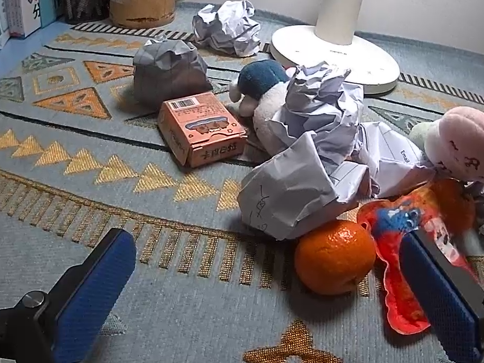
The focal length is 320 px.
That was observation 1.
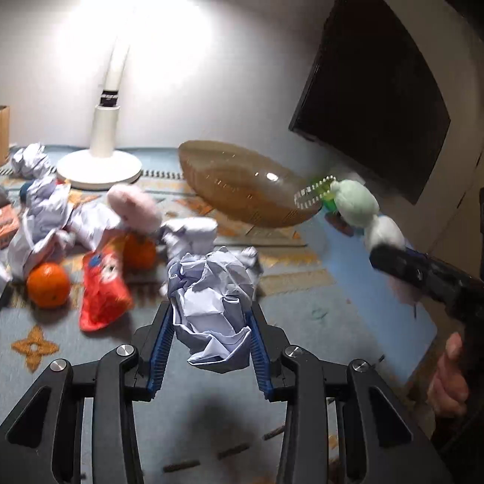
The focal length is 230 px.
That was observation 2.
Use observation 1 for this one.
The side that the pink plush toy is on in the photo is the right.
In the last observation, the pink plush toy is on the left.
